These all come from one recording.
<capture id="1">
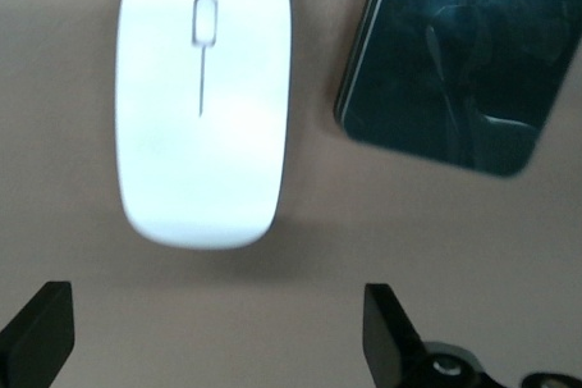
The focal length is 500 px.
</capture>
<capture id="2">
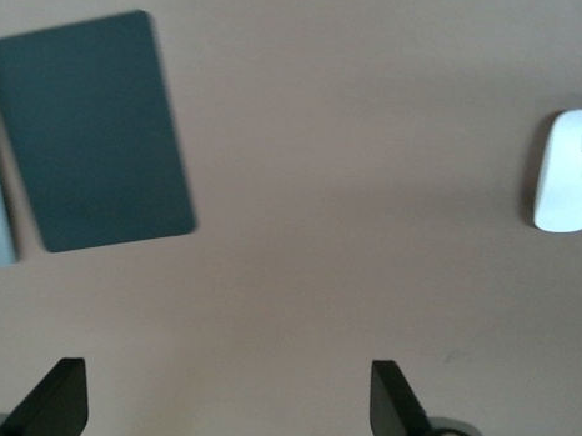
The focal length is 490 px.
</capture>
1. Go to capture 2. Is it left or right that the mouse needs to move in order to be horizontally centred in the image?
left
